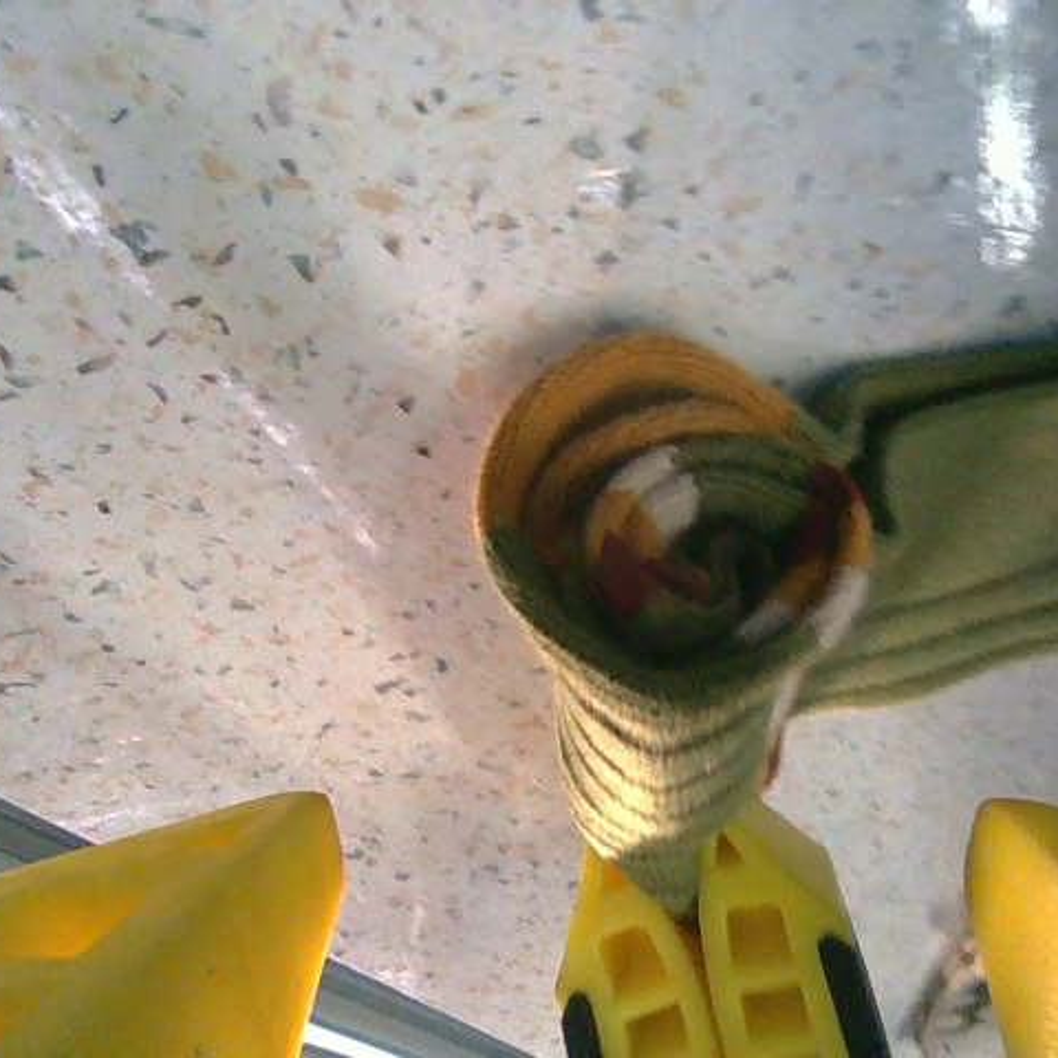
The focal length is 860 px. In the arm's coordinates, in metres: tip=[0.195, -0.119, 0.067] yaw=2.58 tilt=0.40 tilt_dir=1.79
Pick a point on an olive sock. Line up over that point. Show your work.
Olive sock: pixel (673, 554)
Where the gripper would land: (597, 671)
Offset right in the image ≈ 0.016 m
Offset up in the image ≈ 0.002 m
Image right, in the arm's axes = (cos(yaw), sin(yaw)) = (cos(2.58), sin(2.58)) = (-0.846, 0.533)
Image up, in the arm's axes = (-sin(yaw), cos(yaw)) = (-0.533, -0.846)
Move = offset right × image right + offset up × image up = 0.016 × (-0.846, 0.533) + 0.002 × (-0.533, -0.846) = (-0.015, 0.007) m
Goal = tip + move = (0.195, -0.119) + (-0.015, 0.007) = (0.180, -0.112) m
Length of the move = √((-0.015)² + 0.007²) = 0.017 m
Lined up before moving (within 0.02 m)? 0.017 < 0.02, so yes
